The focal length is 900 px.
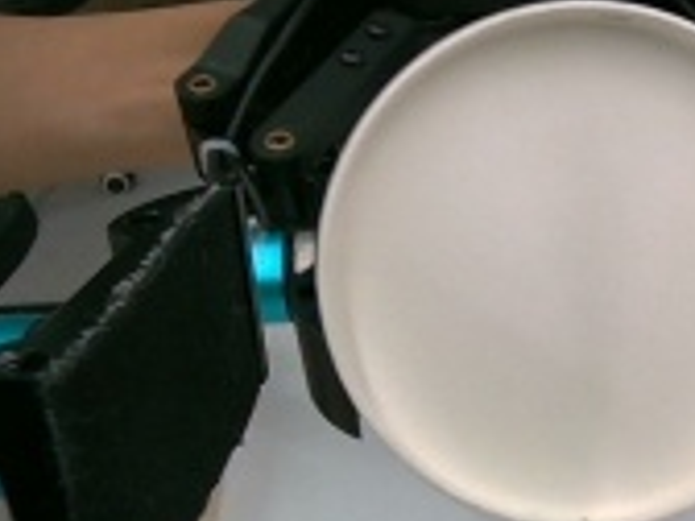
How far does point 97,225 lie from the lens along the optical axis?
192.3 cm

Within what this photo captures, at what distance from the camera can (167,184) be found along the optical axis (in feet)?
6.600

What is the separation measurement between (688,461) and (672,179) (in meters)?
0.030

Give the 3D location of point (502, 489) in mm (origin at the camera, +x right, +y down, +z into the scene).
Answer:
(16, 24, 93)

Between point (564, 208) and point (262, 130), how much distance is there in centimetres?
8.8

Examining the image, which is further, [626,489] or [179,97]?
[179,97]

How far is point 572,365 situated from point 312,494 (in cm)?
28.4

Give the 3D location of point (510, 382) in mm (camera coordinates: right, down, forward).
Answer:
(17, 13, 93)

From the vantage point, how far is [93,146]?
366 mm

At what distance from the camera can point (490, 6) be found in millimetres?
187

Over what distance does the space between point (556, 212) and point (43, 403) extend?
50 mm

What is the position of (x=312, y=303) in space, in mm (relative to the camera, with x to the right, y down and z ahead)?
(-4, 6, 132)

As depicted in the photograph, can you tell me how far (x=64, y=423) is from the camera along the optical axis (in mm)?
72

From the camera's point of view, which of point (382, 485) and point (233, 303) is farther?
point (382, 485)

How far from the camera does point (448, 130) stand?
9.1cm

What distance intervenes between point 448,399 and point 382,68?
0.100 metres

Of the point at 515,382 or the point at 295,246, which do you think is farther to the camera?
the point at 295,246

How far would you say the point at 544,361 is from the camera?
0.092 m

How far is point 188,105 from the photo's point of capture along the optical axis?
17.3 cm

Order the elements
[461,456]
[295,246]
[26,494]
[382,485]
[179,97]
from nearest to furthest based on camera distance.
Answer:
1. [26,494]
2. [461,456]
3. [295,246]
4. [179,97]
5. [382,485]

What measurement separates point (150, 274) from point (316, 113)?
8.9 centimetres

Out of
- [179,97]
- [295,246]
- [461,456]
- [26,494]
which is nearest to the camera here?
[26,494]

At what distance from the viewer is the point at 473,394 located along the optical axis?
0.094 metres
